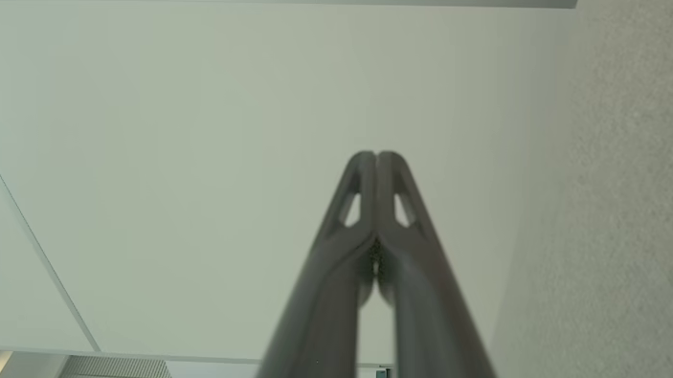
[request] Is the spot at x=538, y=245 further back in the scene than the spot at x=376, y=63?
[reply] Nope
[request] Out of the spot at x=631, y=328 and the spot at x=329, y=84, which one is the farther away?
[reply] spot at x=329, y=84
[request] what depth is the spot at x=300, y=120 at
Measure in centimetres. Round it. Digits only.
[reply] 80
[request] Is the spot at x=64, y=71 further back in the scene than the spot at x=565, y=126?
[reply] Yep
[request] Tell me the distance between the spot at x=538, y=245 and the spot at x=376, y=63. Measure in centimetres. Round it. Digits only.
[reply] 40
